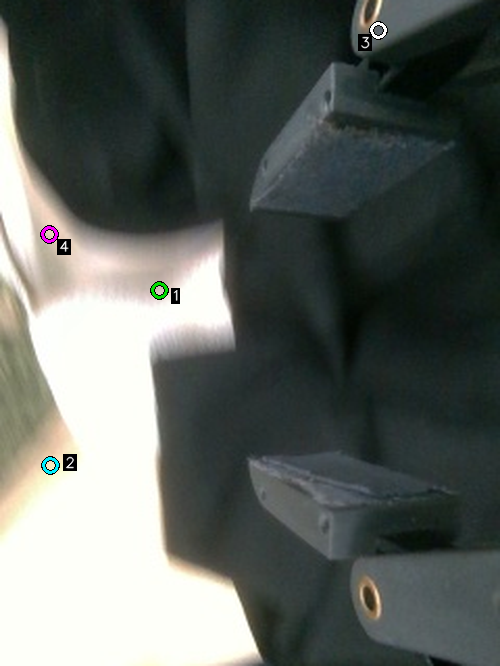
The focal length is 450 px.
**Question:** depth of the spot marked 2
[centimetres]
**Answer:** 26.7

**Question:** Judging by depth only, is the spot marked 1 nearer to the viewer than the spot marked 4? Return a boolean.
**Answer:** True

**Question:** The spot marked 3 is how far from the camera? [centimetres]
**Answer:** 6.5

